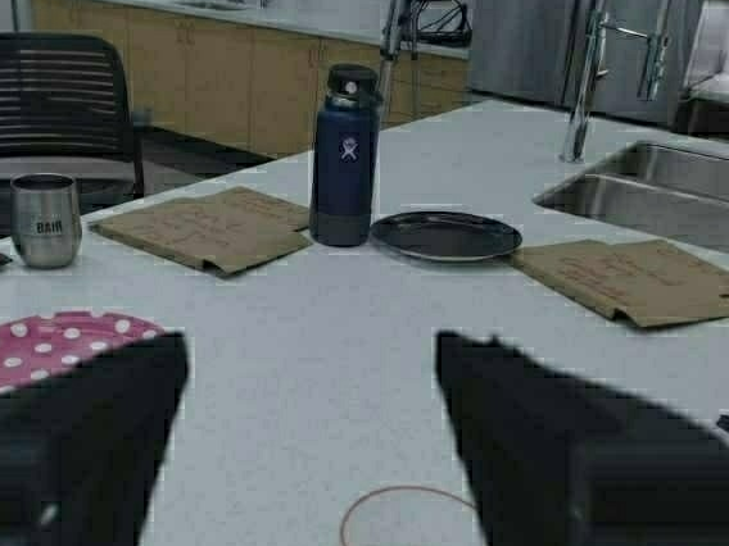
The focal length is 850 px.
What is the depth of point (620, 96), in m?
2.905
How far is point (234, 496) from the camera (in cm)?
66.4
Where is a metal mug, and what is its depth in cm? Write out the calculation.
Location: (45, 199)
Edge pixels: (46, 173), (48, 268)
Apparent span = √((48 − 46)² + (268 − 173)²) = 95 px
True span ≈ 11.3 cm
Distance from the camera = focal length × true span ÷ apparent span = 850 × 11.3 ÷ 95 = 101.1 cm
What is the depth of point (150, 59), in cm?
429.5
